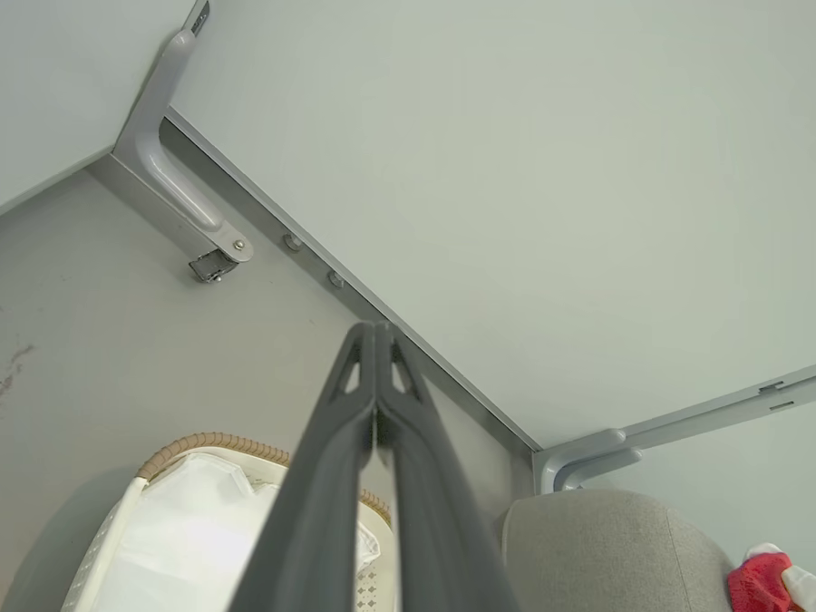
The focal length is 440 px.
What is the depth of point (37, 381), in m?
0.433
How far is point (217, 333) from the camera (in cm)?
60.5
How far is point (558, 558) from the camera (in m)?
0.562
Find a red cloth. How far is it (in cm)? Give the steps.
Position in the image: (762, 604)
Edges: (732, 609), (791, 599)
Size in pixels = sqrt((791 - 732)**2 + (609 - 599)**2) = 60 px
Physical size ~ 5.9 cm
Depth = focal length * physical size / size in pixels = 440 * 5.9 / 60 = 43.3 cm
